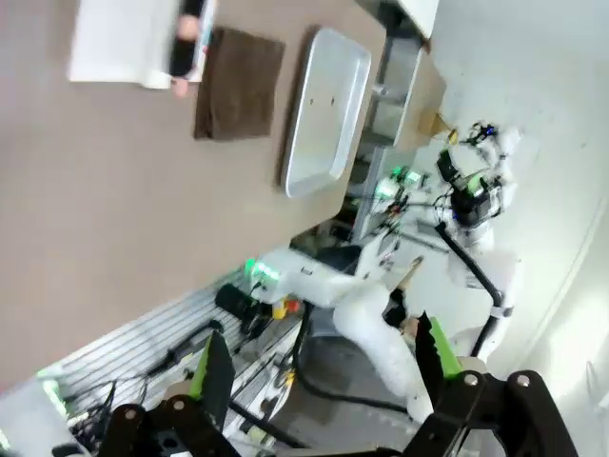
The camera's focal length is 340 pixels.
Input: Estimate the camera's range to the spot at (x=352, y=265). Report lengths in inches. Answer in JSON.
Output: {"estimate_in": 102.9}
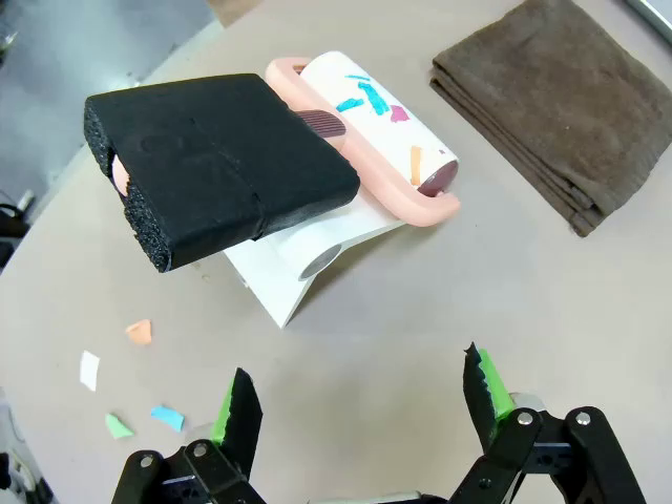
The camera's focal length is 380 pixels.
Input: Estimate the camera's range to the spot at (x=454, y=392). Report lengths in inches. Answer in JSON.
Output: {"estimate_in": 8.9}
